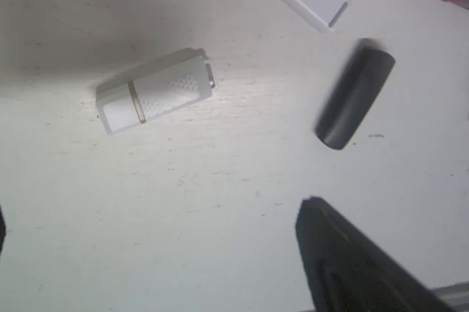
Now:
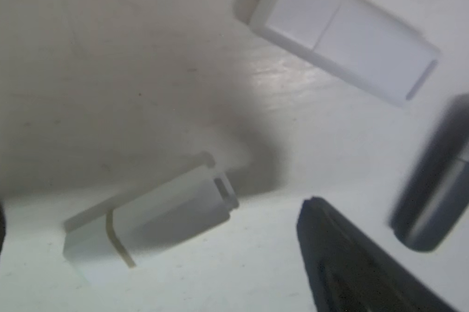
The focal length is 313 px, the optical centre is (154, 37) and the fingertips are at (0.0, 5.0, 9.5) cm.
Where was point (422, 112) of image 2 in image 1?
[340, 47]
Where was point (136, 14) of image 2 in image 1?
out of view
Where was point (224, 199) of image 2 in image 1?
[210, 82]
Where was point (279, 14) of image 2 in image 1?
out of view
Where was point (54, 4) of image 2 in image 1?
out of view
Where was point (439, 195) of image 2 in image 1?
[347, 105]
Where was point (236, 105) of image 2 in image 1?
[224, 17]
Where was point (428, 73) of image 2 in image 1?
[342, 10]
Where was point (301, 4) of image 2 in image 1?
out of view
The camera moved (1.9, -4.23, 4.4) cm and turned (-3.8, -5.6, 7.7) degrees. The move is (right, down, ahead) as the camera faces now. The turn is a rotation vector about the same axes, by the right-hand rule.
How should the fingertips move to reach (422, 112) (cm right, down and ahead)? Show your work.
In image 1: (340, 47)
Lens distortion: small
Corrected for the turn = (340, 47) rotated by (3.8, 5.6, -7.7) degrees = (383, -3)
Shift in y = -3 - 112 = -115 px
Pixels from centre = -3 - 37 = -40 px
Depth = (focal length * move down - pixels from centre * move ahead) / shift = (313 * (-4.23) - (-40) * 4.4) / (-115) = (-1323.99 - (-176)) / (-115) = -1147.99 / (-115) = 10.0 cm
Right of the camera: about 8.7 cm
Down from the camera: about 2.2 cm
Offset = (right, down, depth) - fingertips = (8.7, 2.2, 10.0) - (0.0, 5.0, 9.5) = (8.7, -2.8, 0.5) cm
Between the fingers? no
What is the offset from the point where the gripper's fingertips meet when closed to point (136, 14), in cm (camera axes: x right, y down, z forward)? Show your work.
In image 1: out of view, so can't triangulate
Depth: about 8.3 cm
Right of the camera = (x - centre x) * depth / focal length = (136 - 154) * 8.3 / 313 = -0.5 cm
Down from the camera = (y - centre y) * depth / focal length = (14 - 37) * 8.3 / 313 = -0.6 cm
Offset = (right, down, depth) - fingertips = (-0.5, -0.6, 8.3) - (0.0, 5.0, 9.5) = (-0.5, -5.6, -1.2) cm
Between the fingers? no
